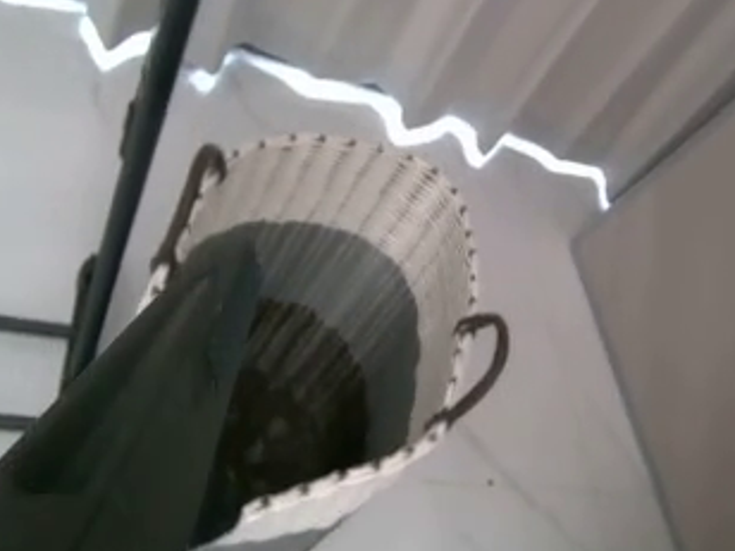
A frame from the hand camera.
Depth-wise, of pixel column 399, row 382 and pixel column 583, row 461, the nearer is pixel column 399, row 382.
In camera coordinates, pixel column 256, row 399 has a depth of 1.15 m.
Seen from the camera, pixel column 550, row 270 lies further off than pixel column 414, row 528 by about 0.44 m.
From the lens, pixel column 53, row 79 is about 1.40 m away.
